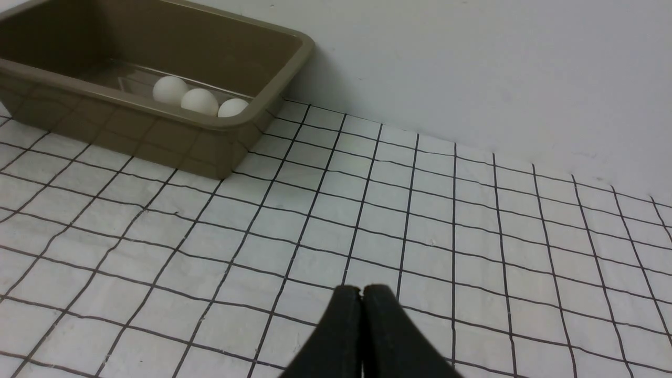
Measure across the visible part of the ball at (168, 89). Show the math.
Actual size ~ 3.4 cm
Opposite edges: (153, 86), (185, 93)
Size in pixels = sqrt((185 - 153)**2 + (93 - 86)**2) = 33 px
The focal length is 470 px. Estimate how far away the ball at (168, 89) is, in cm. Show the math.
Depth = focal length * actual size / size in pixels = 470 * 3.4 / 33 = 48.4 cm
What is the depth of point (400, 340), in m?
0.087
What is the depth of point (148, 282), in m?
0.377
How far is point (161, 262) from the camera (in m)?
0.393
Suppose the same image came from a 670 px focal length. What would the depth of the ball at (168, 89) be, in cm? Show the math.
Depth = focal length * actual size / size in pixels = 670 * 3.4 / 33 = 69.0 cm
